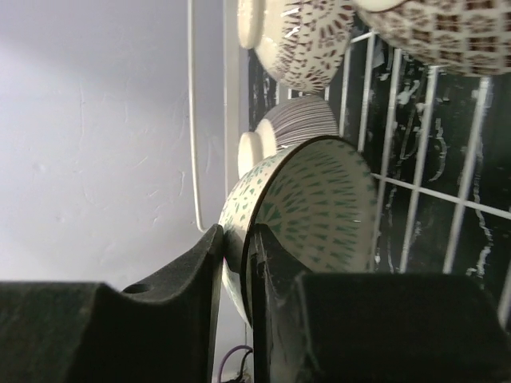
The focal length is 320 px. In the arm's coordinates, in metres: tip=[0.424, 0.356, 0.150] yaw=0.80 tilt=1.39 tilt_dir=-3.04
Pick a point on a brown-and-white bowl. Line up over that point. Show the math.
Brown-and-white bowl: at (299, 39)
Where the gripper would land: (462, 213)
Error right in the image ~ -0.068 m
Error up in the image ~ 0.107 m
Image right, in the arm's axes = (cos(yaw), sin(yaw)) = (cos(0.80), sin(0.80)) = (0.697, 0.717)
Image up, in the arm's axes = (-sin(yaw), cos(yaw)) = (-0.717, 0.697)
Move = error right * image right + error up * image up = -0.068 * (0.697, 0.717) + 0.107 * (-0.717, 0.697) = (-0.124, 0.026) m
Target = tip + move = (0.424, 0.356) + (-0.124, 0.026) = (0.300, 0.382) m
Length of the move = sqrt((-0.124)**2 + 0.026**2) = 0.127 m
Lined up already (within 0.02 m)? 0.127 >= 0.02, so no
